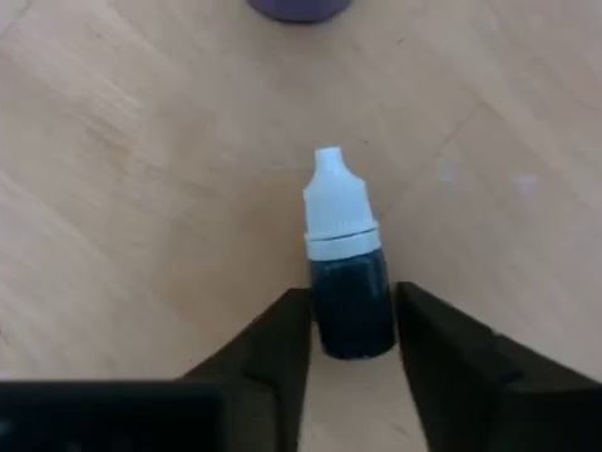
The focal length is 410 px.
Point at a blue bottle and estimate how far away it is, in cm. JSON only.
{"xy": [353, 306], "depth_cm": 9.4}
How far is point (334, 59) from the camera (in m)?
0.099
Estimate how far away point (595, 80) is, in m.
0.100
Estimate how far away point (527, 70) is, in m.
0.100
